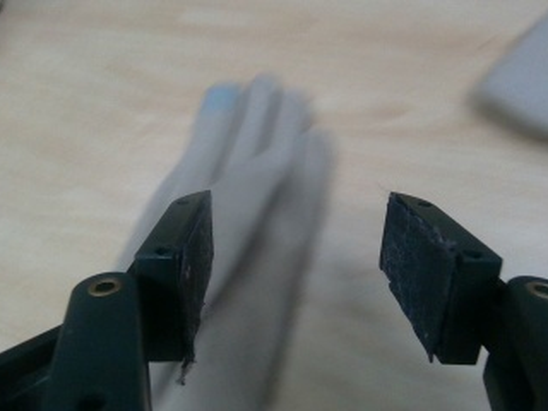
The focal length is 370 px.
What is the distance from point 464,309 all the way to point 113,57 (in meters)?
0.26

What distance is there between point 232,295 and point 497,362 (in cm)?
10.5

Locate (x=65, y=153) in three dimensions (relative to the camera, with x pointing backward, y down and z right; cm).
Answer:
(-20.9, -3.0, -12.0)

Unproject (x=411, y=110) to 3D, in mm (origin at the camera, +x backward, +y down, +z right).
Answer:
(-197, -50, 72)

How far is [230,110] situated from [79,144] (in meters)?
0.09

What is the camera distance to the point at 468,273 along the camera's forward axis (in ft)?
0.23

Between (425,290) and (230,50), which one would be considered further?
(230,50)

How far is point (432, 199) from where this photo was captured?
0.17m

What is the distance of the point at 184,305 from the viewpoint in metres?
0.07

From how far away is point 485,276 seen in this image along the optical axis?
72mm

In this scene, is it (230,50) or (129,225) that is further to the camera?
(230,50)

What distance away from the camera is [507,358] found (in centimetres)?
6.7

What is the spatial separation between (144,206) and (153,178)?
0.054 feet

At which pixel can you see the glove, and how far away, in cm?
(250,172), 18.0 cm

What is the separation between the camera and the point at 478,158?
0.18 meters

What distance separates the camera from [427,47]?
8.68 inches

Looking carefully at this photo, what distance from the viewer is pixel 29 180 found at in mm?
202
